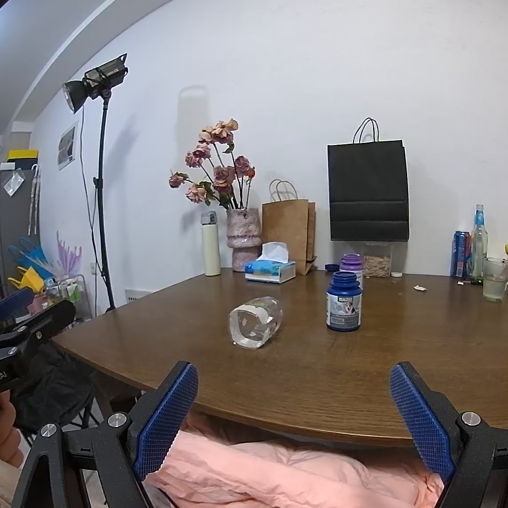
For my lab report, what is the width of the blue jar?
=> 60mm
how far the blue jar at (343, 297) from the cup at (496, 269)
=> 462mm
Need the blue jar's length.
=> 104mm
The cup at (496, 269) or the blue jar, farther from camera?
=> the cup
